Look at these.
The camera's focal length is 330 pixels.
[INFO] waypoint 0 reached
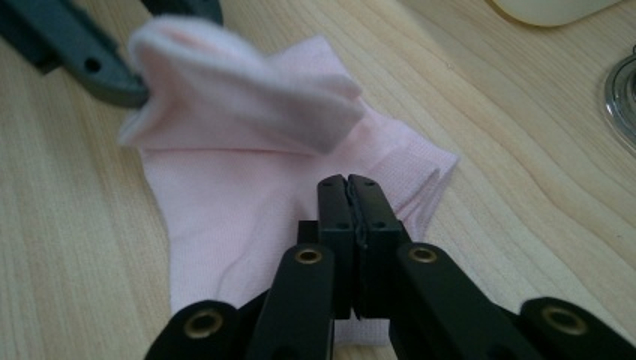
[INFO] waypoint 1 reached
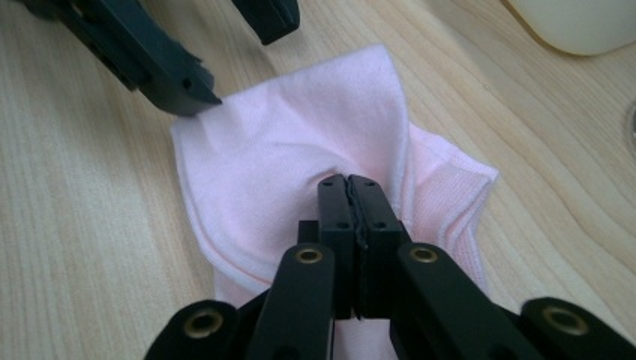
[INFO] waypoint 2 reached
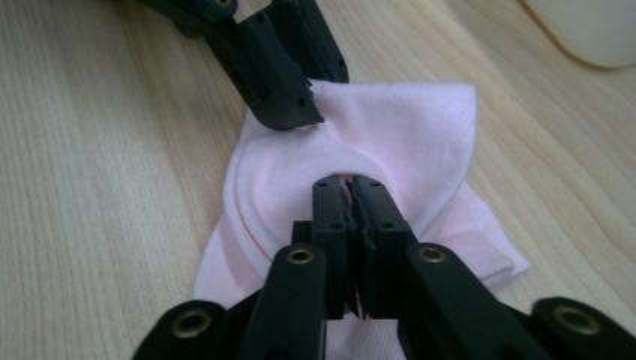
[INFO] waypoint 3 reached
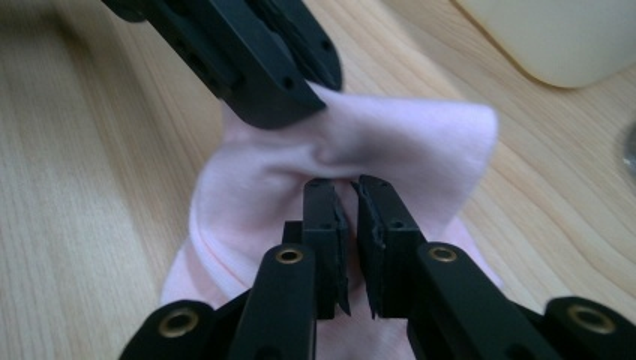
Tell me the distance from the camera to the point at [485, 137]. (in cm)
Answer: 8.4 centimeters
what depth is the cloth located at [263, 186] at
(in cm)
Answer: 9.6 centimeters
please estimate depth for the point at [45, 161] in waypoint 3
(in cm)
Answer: 12.5 centimeters
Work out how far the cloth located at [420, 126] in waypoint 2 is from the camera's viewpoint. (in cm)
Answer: 10.2 centimeters
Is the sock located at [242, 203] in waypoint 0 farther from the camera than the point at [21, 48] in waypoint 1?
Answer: nope
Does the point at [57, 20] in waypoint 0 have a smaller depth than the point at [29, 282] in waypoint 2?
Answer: yep
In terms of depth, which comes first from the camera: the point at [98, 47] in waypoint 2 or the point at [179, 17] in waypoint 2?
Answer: the point at [179, 17] in waypoint 2
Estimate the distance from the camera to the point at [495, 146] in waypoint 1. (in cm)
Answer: 13.8 centimeters
